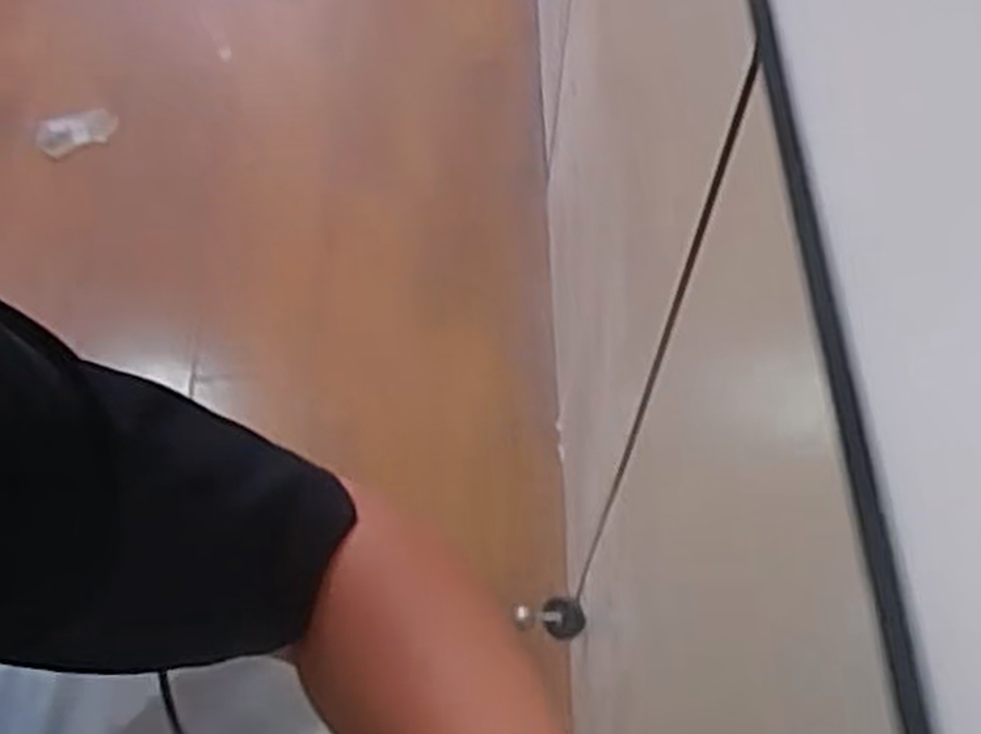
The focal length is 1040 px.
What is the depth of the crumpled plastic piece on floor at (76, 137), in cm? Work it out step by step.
Endpoints: (35, 145), (116, 116)
Physical size: about 12.2 cm
Apparent size = sqrt((116 - 35)^2 + (145 - 116)^2) = 86 px
Depth = focal length * physical size / apparent size = 1040 * 12.2 / 86 = 147.5 cm
